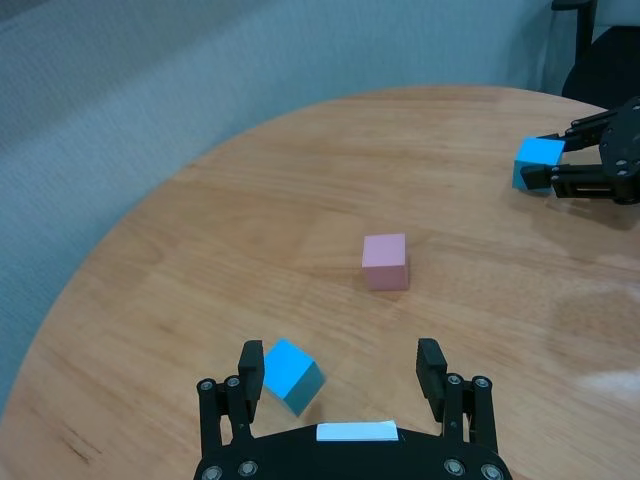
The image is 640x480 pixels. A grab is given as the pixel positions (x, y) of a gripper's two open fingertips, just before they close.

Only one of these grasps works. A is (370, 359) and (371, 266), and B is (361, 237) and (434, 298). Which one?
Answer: B

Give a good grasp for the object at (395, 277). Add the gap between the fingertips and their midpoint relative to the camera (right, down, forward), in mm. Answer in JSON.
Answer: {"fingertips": [[354, 271], [424, 267]], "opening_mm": 53, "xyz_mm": [56, 20, 300]}

